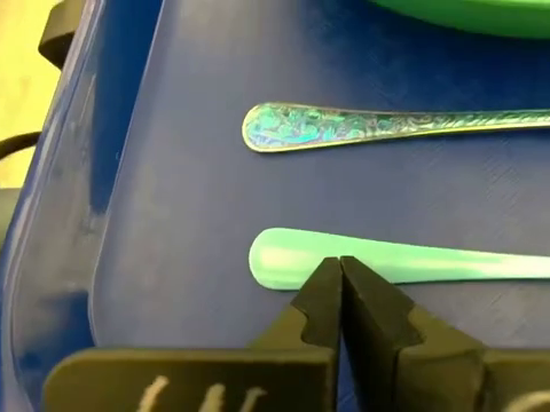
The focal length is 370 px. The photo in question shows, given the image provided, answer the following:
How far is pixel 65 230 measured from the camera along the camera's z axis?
138 millimetres

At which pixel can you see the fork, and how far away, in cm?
(391, 124), 12.2 cm

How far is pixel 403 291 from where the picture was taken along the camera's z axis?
10.6 centimetres

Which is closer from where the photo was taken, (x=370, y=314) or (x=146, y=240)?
(x=370, y=314)

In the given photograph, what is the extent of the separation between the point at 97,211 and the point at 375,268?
0.106m

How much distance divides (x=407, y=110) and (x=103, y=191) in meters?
0.118

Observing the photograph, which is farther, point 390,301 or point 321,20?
point 321,20

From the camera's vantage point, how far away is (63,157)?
0.471 ft

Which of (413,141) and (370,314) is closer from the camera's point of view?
(370,314)

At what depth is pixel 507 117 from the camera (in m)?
0.110

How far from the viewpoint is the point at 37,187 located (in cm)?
13.7

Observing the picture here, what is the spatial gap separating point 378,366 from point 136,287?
0.310 ft

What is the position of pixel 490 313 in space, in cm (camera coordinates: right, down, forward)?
(6.0, 3.0, 9.8)

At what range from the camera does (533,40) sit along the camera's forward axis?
0.387 feet

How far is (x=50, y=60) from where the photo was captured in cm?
19.9

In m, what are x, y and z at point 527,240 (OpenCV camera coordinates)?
(0.073, 0.010, 0.102)

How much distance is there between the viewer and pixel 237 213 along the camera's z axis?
0.430ft

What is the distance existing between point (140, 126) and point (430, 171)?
11.6cm
